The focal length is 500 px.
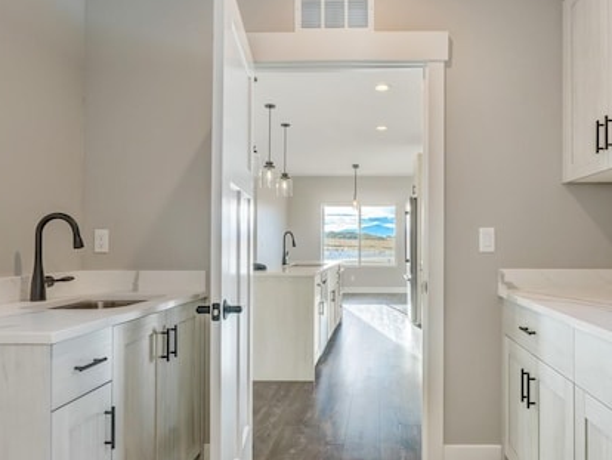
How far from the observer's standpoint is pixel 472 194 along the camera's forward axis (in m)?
2.47

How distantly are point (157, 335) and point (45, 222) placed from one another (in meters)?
0.67

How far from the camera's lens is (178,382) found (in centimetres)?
231

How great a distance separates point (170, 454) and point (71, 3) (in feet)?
7.17

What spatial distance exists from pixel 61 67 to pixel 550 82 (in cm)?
238

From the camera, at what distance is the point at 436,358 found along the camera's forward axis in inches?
97.3

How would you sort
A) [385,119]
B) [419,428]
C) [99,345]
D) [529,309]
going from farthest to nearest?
[385,119]
[419,428]
[529,309]
[99,345]

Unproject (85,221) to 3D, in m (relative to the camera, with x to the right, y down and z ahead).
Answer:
(-1.12, -0.05, 2.64)

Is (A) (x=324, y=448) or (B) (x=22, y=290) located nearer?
(B) (x=22, y=290)

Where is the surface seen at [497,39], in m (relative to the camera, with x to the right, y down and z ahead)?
(0.97, -0.96, 2.46)

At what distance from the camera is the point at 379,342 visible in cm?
595

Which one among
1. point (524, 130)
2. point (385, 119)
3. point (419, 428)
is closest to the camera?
point (524, 130)

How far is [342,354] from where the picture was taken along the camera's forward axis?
532 centimetres

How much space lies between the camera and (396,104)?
529cm

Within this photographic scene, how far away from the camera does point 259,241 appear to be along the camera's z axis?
928cm

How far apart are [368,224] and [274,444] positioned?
8.95m

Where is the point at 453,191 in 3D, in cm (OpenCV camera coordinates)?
(74, -19, 248)

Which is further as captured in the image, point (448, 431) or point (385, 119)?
point (385, 119)

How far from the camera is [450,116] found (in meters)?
2.48

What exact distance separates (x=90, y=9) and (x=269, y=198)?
760cm

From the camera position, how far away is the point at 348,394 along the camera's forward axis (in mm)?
3871

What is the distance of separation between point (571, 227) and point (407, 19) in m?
1.33

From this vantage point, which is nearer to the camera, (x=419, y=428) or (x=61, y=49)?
(x=61, y=49)
